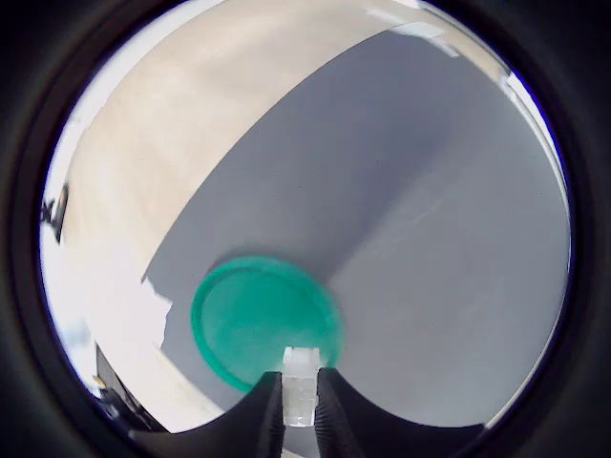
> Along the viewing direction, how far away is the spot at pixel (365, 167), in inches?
5.5
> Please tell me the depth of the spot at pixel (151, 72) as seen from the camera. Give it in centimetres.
17.6
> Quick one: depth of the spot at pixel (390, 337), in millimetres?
130
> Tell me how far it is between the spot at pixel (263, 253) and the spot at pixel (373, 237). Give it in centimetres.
5.7
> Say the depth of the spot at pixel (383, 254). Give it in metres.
0.135
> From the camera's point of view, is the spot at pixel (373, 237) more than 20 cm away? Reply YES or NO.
NO
